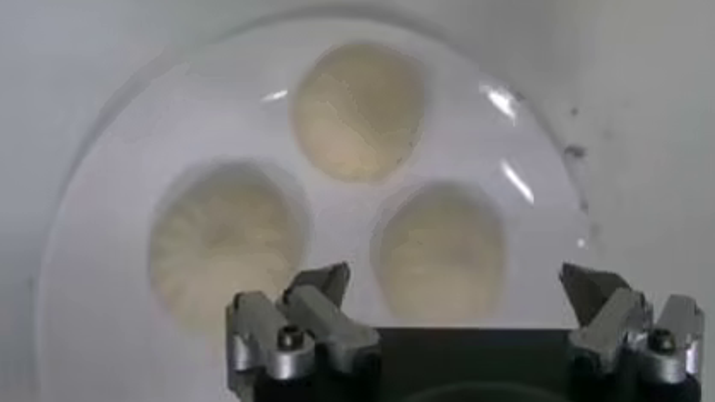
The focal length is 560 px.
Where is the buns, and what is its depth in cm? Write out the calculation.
Pixel: (363, 110)
Edges: (326, 174), (390, 48)
Span in pixels = √((390 − 326)² + (174 − 48)²) = 141 px
Physical span ≈ 8.4 cm
Depth = focal length × physical span ÷ span in pixels = 560 × 8.4 ÷ 141 = 33.4 cm
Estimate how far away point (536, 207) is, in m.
0.352
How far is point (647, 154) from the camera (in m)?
0.380
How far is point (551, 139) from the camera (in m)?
0.352
